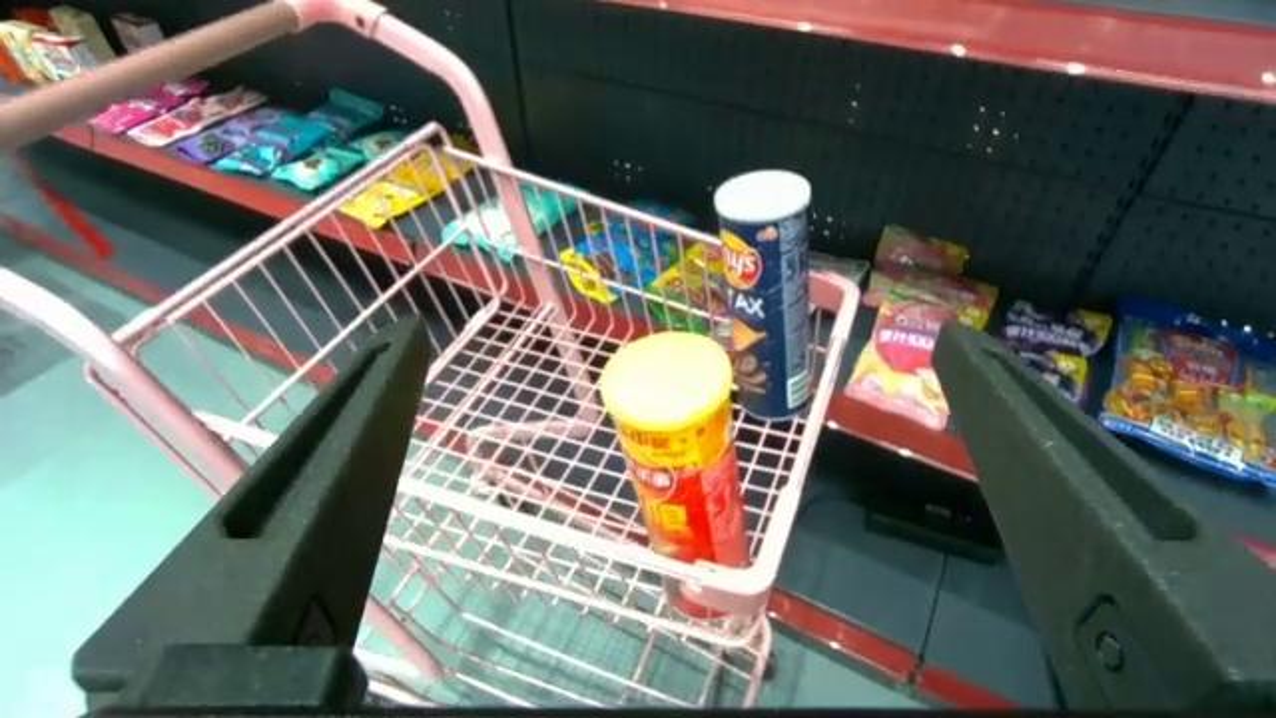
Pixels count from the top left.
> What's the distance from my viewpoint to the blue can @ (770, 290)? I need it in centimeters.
49.3 cm.
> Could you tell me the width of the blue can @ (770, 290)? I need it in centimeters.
6.2 cm.
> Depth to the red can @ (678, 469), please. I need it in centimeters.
34.6 cm.
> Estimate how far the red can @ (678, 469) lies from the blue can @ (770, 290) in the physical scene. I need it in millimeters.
202 mm.
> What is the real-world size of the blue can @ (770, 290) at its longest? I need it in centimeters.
21.0 cm.
